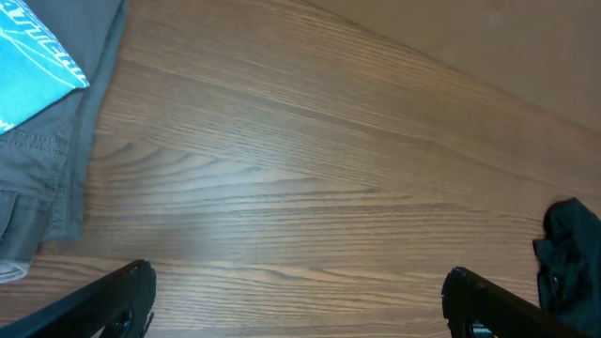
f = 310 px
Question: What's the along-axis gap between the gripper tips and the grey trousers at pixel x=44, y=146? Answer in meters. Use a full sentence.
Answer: The gripper's remaining advance to be level with the grey trousers at pixel x=44, y=146 is 0.145 meters.

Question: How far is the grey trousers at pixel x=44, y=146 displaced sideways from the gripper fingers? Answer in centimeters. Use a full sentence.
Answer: For the fingers to line up with the grey trousers at pixel x=44, y=146, the hand should shift 19.8 centimeters to the left.

